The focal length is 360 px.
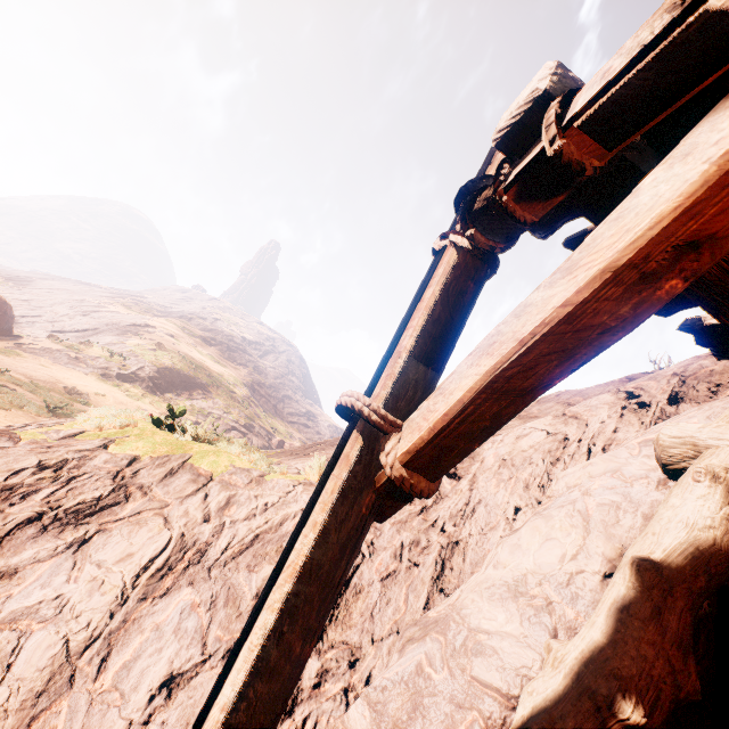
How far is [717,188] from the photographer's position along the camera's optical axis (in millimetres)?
750

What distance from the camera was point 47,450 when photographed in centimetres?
395

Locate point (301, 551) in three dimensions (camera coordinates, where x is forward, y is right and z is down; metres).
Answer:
(1.40, -0.24, 0.72)

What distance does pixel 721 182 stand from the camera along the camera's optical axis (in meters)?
0.74

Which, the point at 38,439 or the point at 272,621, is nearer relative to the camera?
the point at 272,621

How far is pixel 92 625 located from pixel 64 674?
0.97 ft

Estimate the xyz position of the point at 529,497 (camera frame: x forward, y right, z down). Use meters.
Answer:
(4.18, 1.89, 1.52)

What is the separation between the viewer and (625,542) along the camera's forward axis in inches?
93.8

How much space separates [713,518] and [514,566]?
118 centimetres

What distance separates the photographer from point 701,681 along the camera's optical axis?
2.09 metres

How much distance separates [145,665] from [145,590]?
53cm

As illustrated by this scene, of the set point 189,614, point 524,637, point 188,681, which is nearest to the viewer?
point 524,637

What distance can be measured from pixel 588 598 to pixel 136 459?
4366 millimetres

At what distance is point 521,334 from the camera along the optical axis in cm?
104

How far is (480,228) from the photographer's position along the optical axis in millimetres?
1595

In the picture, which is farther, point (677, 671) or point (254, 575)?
point (254, 575)

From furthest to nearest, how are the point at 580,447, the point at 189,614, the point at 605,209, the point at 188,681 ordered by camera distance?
the point at 580,447, the point at 189,614, the point at 188,681, the point at 605,209

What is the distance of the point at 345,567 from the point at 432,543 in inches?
117

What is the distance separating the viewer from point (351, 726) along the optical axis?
6.85 ft

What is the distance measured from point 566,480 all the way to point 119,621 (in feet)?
12.6

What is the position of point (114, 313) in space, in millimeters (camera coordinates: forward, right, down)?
(50500, -34640, -7023)

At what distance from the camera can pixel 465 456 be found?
4.25 feet

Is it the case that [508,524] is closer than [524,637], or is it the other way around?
[524,637]
